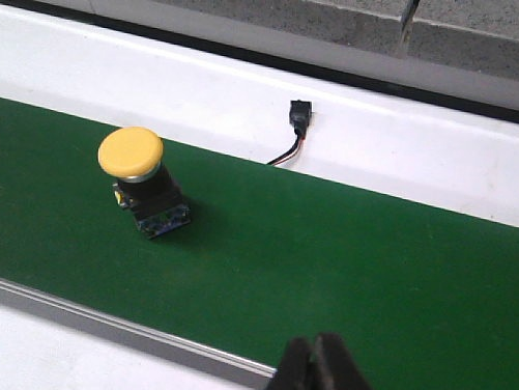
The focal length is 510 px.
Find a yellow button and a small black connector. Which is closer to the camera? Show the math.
Yellow button: pixel (132, 150), depth ≈ 30.2 cm
Small black connector: pixel (299, 108), depth ≈ 49.8 cm
Comparison: 30.2 < 49.8
Closer: yellow button
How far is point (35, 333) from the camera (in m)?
0.398
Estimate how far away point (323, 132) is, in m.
0.500
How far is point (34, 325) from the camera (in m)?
0.402
